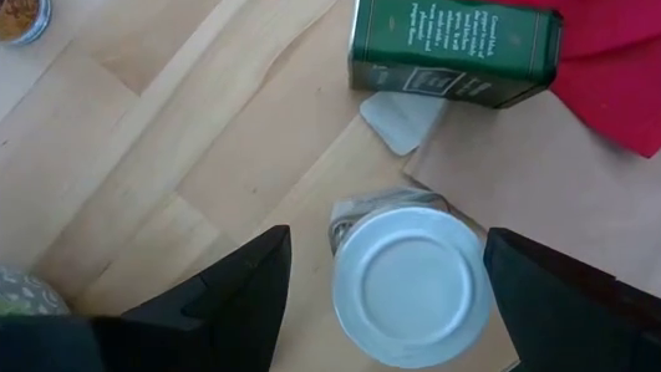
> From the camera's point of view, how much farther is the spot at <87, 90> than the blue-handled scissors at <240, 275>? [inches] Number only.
not found
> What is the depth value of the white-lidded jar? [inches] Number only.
4.2
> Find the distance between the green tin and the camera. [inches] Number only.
6.1
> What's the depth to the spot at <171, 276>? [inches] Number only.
8.9
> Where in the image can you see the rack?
no rack visible
